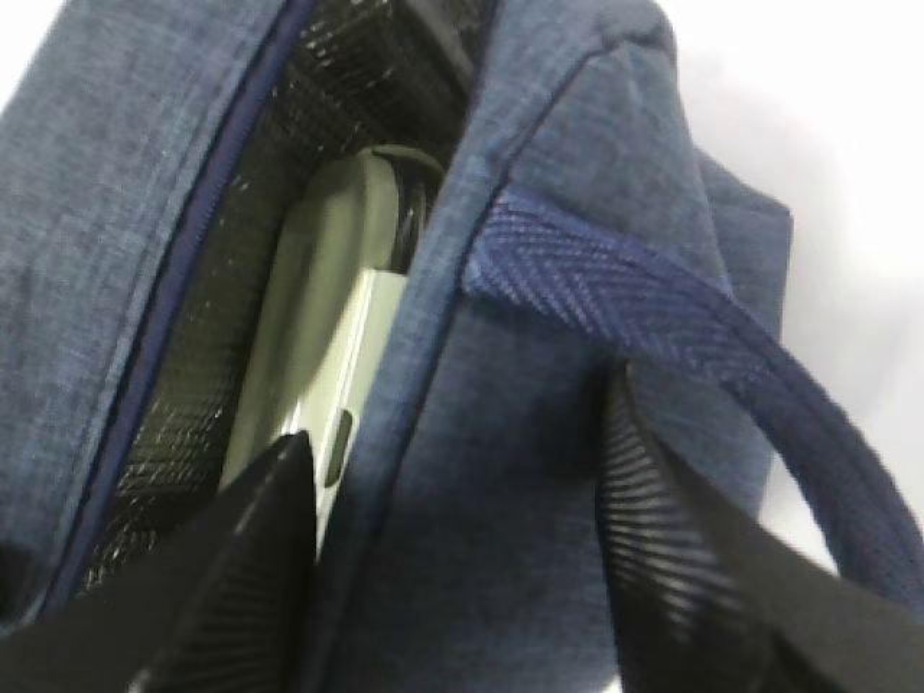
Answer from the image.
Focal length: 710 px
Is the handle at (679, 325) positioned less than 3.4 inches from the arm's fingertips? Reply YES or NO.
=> YES.
